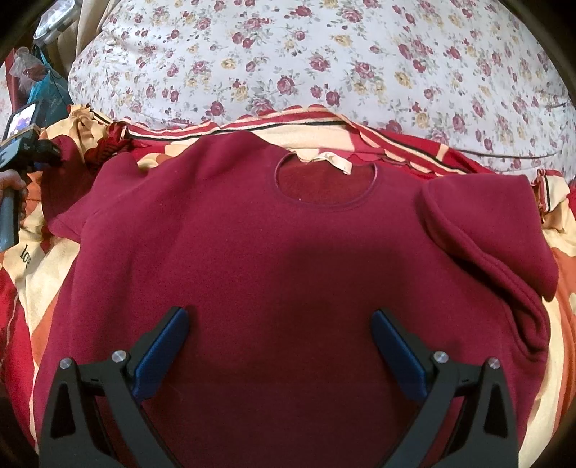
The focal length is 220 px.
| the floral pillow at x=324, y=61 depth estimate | 221mm. |
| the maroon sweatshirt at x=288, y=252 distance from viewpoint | 138mm. |
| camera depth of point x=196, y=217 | 159mm. |
